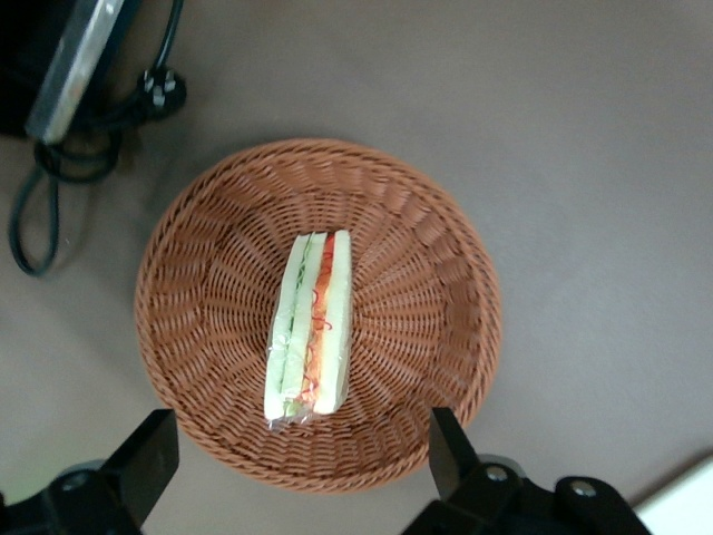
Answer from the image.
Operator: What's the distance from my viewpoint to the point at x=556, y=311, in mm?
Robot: Around 389 mm.
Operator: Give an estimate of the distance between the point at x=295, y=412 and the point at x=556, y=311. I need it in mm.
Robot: They're about 249 mm apart.
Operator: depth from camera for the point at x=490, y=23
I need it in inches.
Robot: About 13.8 in from the camera.
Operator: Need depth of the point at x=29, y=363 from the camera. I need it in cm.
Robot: The point at x=29, y=363 sits about 42.8 cm away.
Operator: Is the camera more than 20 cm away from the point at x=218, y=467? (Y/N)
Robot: Y.
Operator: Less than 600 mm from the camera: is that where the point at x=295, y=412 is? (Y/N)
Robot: Y.
